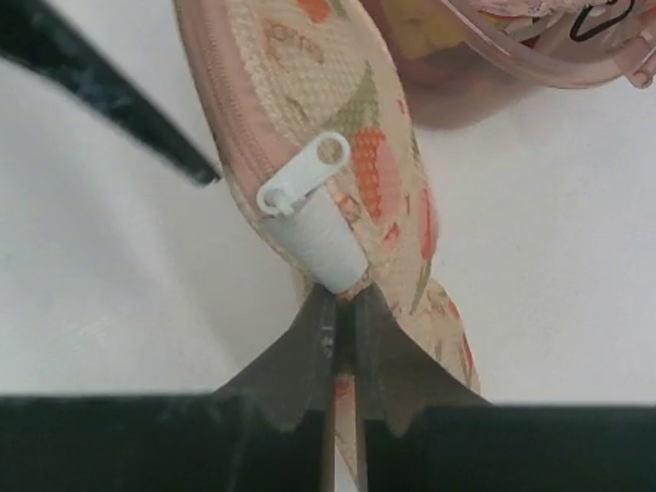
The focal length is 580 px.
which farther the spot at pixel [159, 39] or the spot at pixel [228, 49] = the spot at pixel [159, 39]
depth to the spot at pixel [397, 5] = 371 mm
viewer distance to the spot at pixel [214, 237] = 388 mm
